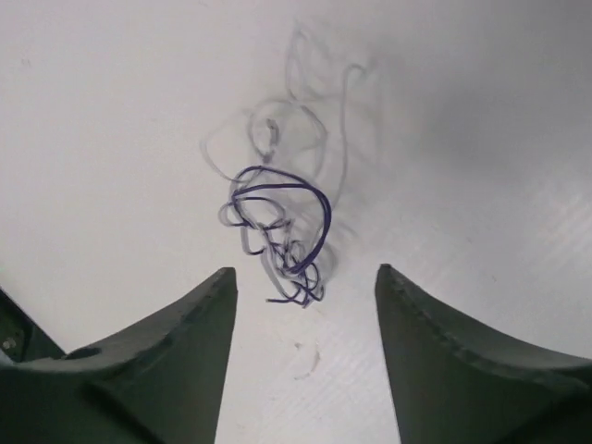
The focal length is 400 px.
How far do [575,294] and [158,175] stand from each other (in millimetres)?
269

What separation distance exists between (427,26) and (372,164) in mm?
71

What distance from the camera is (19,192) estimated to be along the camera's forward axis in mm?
384

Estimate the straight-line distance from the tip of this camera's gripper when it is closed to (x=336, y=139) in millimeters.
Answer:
100

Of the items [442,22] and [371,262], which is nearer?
[442,22]

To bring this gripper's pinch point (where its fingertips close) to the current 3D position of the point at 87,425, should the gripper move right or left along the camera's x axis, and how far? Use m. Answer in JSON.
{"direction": "left", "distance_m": 0.032}

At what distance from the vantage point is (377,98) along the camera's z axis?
206mm

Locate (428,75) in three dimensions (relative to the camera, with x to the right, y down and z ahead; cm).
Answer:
(6.4, -7.1, 19.2)

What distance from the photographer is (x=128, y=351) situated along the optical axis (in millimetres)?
73

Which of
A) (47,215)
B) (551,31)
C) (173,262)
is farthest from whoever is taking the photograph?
(47,215)

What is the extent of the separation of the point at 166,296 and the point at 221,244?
83 millimetres

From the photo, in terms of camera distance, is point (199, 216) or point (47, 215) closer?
point (199, 216)

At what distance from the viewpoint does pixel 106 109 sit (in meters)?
0.298

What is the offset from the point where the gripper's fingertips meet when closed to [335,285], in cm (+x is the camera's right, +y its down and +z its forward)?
(2.1, 2.1, 10.3)

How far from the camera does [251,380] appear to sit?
1.038 ft

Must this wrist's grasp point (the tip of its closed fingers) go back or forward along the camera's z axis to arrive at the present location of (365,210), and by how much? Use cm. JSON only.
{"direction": "forward", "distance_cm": 7.9}

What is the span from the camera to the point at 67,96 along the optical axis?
31.2 centimetres

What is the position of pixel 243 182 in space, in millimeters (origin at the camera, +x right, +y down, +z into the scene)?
(-34, -25, 261)

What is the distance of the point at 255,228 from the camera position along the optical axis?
0.879ft

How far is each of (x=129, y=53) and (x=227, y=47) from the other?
8.1cm

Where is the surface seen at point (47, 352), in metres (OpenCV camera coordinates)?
(-0.284, 0.150, 0.462)

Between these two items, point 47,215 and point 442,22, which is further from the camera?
point 47,215

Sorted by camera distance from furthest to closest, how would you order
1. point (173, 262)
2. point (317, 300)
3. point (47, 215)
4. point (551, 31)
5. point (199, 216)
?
point (47, 215) → point (173, 262) → point (199, 216) → point (317, 300) → point (551, 31)

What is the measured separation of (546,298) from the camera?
7.76 inches

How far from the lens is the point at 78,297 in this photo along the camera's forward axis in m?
0.394

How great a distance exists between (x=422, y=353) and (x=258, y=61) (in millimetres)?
194

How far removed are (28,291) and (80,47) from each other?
0.927ft
